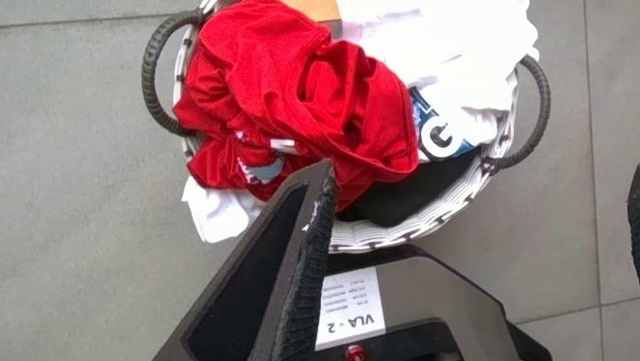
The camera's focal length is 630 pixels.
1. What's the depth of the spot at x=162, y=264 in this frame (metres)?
Approximately 1.079 m.
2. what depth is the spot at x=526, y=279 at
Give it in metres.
Depth: 1.174 m.
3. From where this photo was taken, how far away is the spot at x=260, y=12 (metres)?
That's 0.652 m.
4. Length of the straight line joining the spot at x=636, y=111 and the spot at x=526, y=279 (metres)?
Approximately 0.397 m.
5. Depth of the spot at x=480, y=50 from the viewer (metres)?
I'd estimate 0.702 m.
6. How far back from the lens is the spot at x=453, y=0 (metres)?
Estimated at 0.703 m.
